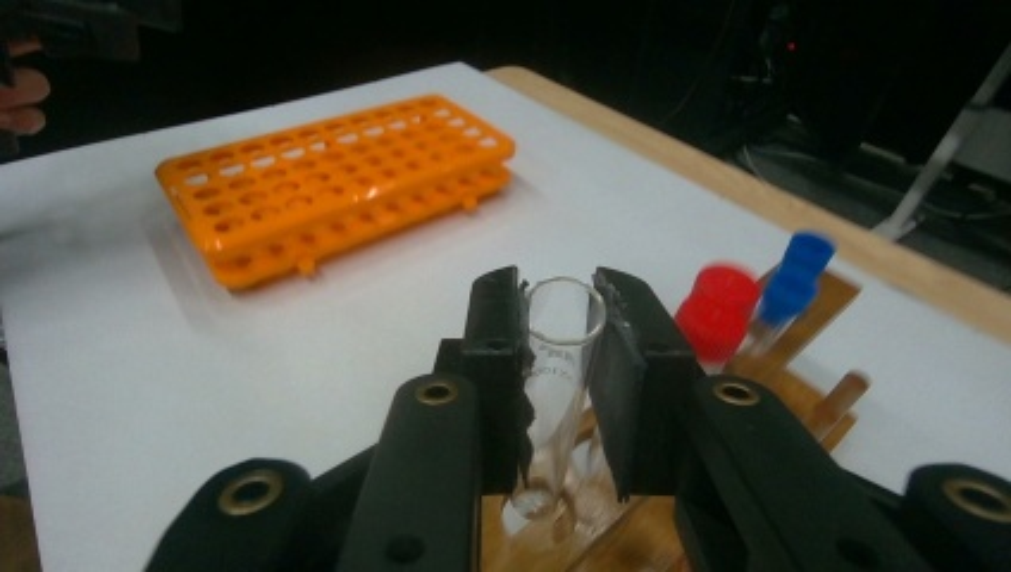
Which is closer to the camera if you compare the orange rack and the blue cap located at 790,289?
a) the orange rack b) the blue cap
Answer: b)
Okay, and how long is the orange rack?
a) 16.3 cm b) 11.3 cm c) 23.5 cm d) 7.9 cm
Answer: c)
